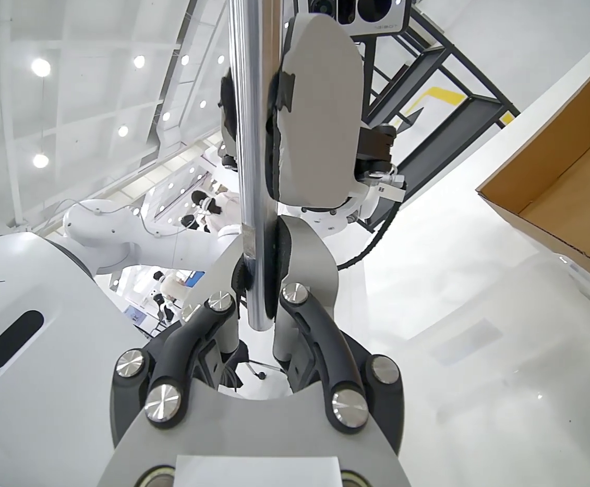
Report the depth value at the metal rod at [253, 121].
0.083 m.
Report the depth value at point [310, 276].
0.096 m.
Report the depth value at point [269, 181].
0.095 m.
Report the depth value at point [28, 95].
2.352 m.
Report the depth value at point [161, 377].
0.061 m.
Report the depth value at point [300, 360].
0.084 m.
